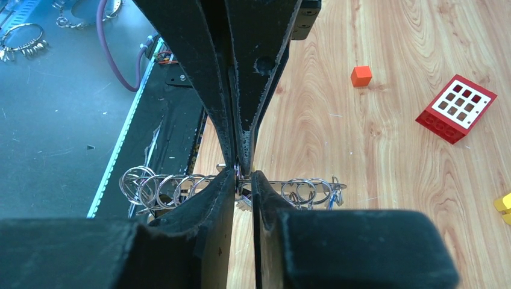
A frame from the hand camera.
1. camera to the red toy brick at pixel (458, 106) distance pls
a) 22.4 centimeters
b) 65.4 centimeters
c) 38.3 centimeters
c
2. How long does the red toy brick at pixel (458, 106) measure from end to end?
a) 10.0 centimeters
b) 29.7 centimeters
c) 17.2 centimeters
a
